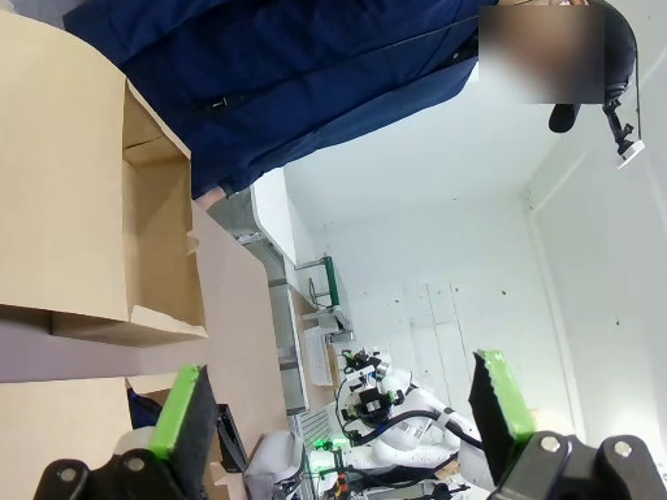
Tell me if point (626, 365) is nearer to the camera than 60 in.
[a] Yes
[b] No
[b]
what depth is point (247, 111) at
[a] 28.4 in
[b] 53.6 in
[a]
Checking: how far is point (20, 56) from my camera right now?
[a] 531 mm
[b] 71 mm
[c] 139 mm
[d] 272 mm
[d]
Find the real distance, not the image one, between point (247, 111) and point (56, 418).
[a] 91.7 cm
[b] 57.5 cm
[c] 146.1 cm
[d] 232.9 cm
[b]
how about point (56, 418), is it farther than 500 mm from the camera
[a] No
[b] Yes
[a]
